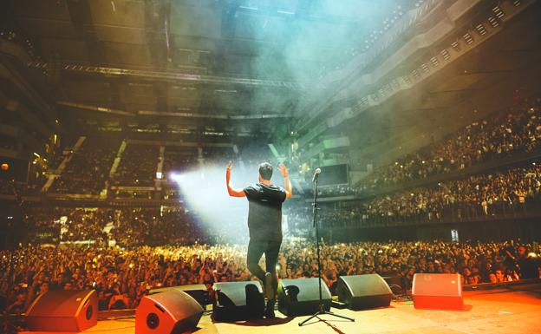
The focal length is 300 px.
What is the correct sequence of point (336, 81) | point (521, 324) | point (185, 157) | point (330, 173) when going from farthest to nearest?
point (185, 157) > point (330, 173) > point (336, 81) > point (521, 324)

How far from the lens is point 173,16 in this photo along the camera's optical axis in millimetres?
9336

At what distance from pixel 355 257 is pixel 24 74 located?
14.2 metres

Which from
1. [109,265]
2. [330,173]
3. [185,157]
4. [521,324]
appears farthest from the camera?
[185,157]

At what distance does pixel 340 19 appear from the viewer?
897 centimetres

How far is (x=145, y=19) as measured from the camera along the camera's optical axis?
29.6ft

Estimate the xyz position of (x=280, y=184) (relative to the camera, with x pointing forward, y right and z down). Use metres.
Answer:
(19.03, 0.63, 1.09)

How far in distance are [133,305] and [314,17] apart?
27.4 ft

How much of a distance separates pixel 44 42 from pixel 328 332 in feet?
43.6

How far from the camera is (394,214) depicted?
1391 centimetres

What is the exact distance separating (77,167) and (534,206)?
23.8 meters

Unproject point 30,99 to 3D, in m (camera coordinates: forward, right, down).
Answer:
(14.36, -11.41, -3.22)

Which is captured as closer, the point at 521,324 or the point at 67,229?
the point at 521,324

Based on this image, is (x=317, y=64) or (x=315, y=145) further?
(x=315, y=145)

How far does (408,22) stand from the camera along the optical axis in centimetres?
845

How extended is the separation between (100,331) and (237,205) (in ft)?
56.6

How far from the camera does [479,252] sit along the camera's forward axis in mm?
7289

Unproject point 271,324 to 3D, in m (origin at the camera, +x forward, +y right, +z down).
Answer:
(2.79, 0.01, 1.46)

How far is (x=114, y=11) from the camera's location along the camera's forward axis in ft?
29.7

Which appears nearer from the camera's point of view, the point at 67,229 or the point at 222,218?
the point at 67,229

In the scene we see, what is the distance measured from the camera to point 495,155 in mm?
10289

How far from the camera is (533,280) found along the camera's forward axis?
15.8ft

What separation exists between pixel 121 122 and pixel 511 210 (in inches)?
850
